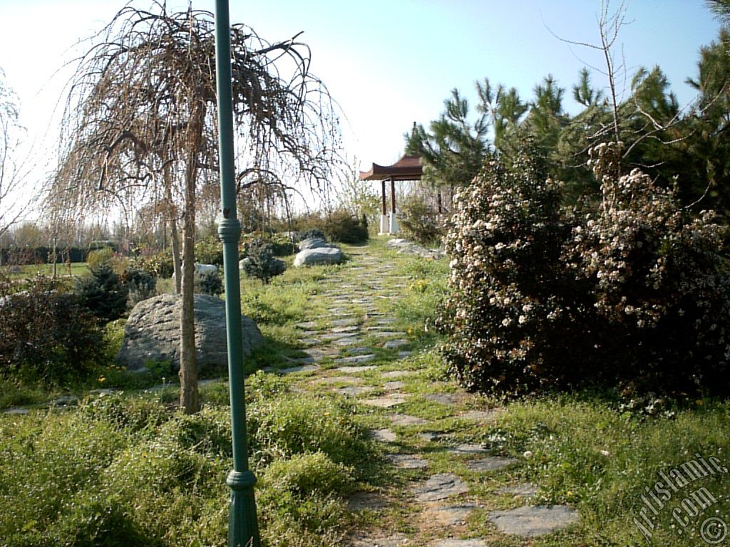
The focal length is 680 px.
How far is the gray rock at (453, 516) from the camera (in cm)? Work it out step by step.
Edge pixels: (424, 511), (474, 511)
True size ≈ 30.0 cm
Size in pixels = 474 - 424 = 50 px
Depth = focal length · true size / size in pixels = 680 · 30.0 / 50 = 408.0 cm
